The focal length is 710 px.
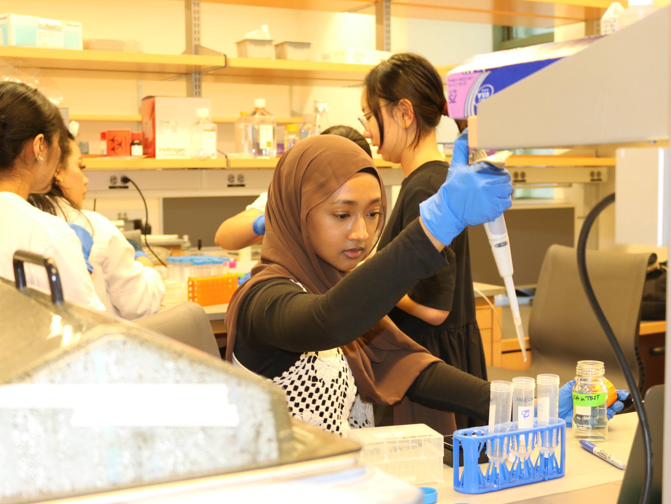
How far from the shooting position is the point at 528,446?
106cm

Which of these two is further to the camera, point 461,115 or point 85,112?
point 85,112

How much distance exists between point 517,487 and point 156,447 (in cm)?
73

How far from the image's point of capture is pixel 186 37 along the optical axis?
10.5ft

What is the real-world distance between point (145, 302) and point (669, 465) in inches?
68.3

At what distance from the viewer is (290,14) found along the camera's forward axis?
7.07 m

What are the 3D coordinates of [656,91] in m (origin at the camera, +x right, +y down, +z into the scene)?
(0.26, -0.13, 0.57)

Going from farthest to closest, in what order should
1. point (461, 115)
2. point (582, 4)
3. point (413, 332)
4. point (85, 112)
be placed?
point (85, 112)
point (582, 4)
point (413, 332)
point (461, 115)

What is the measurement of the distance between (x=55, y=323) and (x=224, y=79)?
10.2ft

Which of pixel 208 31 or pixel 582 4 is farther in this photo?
pixel 208 31

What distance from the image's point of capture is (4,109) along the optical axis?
161 cm

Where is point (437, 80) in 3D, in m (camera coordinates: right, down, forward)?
(0.29, -0.50, 2.04)

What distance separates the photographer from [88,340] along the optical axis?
488 millimetres

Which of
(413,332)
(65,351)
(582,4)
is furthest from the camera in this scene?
(582,4)

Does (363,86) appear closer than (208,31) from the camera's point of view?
Yes

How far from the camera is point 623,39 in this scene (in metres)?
0.58

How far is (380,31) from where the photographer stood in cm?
348

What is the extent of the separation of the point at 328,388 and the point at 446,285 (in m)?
0.62

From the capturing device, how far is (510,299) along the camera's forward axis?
3.13 ft

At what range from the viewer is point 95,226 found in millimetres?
2016

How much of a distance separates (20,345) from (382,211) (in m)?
1.01

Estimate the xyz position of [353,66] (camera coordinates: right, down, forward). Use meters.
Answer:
(0.09, -0.87, 3.31)

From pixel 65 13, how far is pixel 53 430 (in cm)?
655
